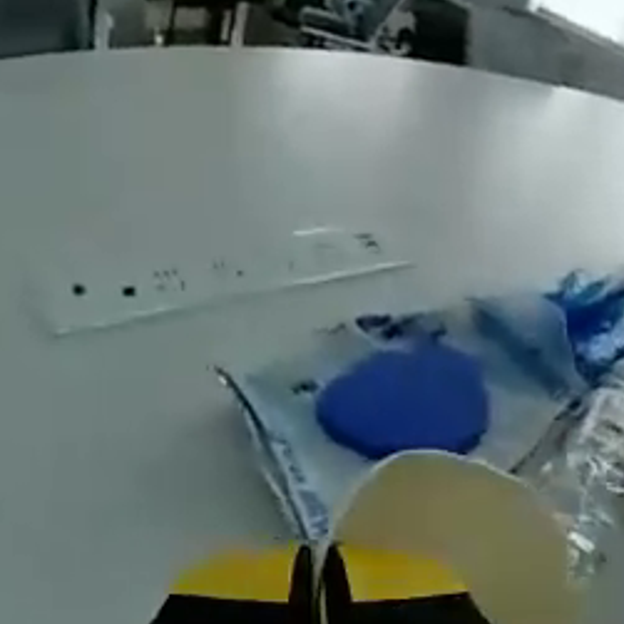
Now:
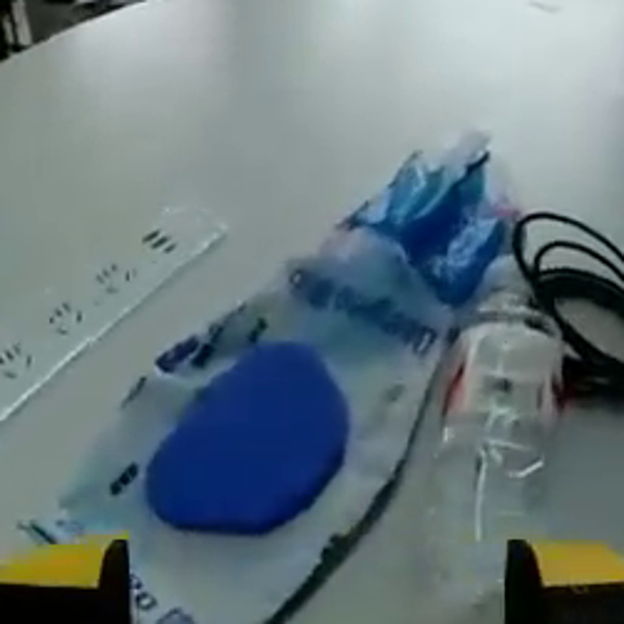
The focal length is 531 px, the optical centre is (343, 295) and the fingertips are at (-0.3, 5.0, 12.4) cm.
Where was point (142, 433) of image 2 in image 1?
[326, 363]
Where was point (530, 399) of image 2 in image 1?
out of view
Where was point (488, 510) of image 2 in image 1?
[590, 506]
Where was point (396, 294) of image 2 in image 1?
[548, 349]
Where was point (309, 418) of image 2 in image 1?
[458, 407]
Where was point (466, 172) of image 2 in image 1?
[618, 292]
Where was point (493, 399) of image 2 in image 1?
[607, 435]
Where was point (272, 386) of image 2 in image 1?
[437, 374]
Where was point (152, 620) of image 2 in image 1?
[297, 490]
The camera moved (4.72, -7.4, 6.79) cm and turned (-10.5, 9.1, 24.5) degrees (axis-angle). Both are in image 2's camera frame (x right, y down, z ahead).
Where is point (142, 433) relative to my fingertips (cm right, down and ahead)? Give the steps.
In image 1: (326, 363)
Lens distortion: too large to triangulate
Depth ~ 24.8 cm
Right of the camera ~ -10.1 cm
Down from the camera ~ 7.0 cm
Offset = (right, down, depth) - fingertips = (-10.1, 7.0, 24.8) - (-0.3, 5.0, 12.4) = (-9.8, 2.0, 12.4) cm
Is that point where the fingertips would close? no
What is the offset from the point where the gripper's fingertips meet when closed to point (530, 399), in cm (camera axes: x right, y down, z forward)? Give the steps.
In image 1: out of view, so can't triangulate
Depth ~ 20.5 cm
Right of the camera ~ 7.7 cm
Down from the camera ~ 4.3 cm
Offset = (right, down, depth) - fingertips = (7.7, 4.3, 20.5) - (-0.3, 5.0, 12.4) = (8.0, -0.7, 8.1) cm
Is that point where the fingertips would close? no
